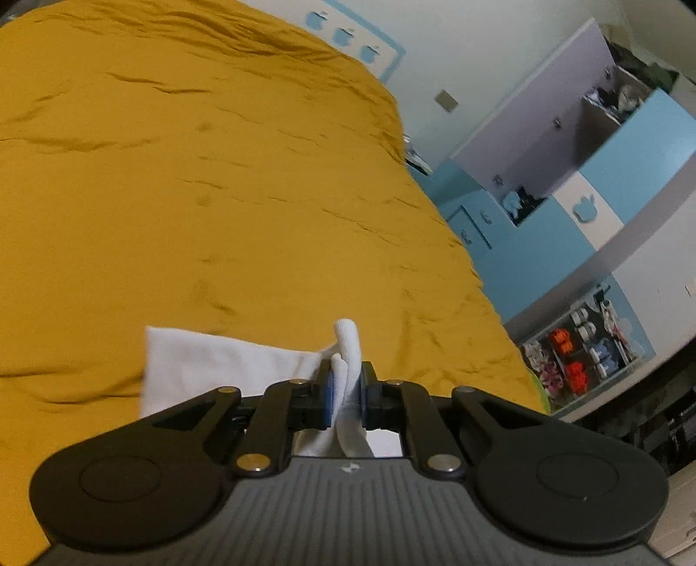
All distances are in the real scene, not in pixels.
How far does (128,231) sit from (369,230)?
458 mm

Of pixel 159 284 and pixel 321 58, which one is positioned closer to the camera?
pixel 159 284

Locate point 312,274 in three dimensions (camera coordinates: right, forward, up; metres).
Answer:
(-0.051, 0.464, 0.021)

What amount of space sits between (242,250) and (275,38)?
117.7 cm

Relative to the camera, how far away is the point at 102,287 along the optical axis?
24.5cm

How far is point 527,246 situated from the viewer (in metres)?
1.548

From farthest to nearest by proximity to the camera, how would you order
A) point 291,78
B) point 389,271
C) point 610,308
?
point 610,308
point 291,78
point 389,271

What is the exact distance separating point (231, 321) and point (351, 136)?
91.8 cm

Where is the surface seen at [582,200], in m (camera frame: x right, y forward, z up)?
(1.185, 1.292, 0.444)

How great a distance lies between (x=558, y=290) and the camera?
1.442 meters

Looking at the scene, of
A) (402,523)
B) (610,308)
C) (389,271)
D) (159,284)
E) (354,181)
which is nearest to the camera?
(402,523)

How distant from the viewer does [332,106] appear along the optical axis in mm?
1156

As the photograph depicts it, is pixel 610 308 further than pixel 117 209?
Yes

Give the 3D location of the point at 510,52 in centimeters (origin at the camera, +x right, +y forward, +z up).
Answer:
(104.9, 148.9, 152.9)

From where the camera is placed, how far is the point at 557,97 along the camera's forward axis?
53.44 inches

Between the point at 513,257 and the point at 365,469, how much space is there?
5.907 ft

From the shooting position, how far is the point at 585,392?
143.8 centimetres

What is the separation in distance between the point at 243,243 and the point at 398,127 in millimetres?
1275

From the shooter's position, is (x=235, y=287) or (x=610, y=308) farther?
(x=610, y=308)

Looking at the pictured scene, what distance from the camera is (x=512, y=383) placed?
23.12 inches

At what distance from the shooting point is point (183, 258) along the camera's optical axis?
34.2 cm

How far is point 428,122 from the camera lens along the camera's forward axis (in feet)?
6.152

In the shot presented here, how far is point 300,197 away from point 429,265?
0.317 metres
